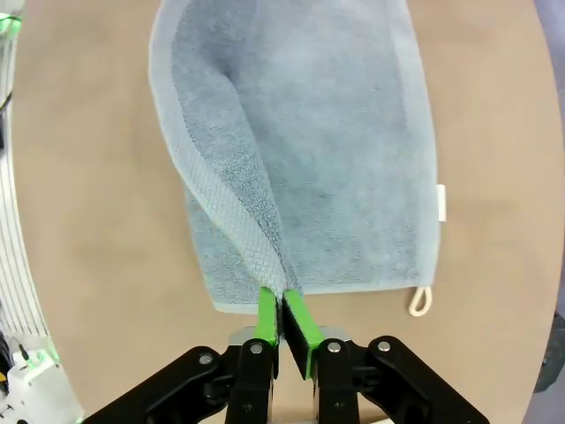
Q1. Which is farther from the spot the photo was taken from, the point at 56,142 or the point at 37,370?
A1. point at 37,370

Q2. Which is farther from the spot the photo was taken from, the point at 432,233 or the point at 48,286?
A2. point at 48,286

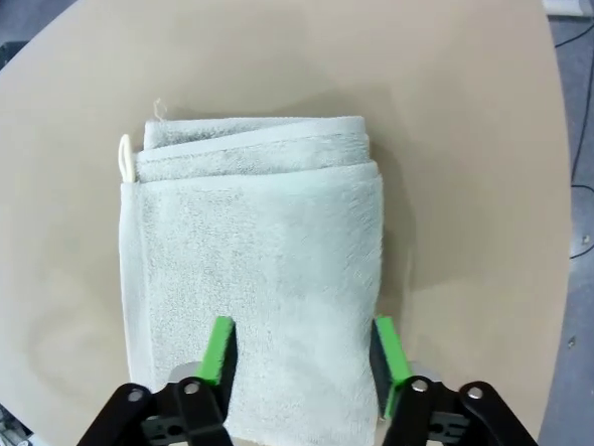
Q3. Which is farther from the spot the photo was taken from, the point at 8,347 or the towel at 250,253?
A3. point at 8,347

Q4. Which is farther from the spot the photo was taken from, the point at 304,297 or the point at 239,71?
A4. point at 239,71

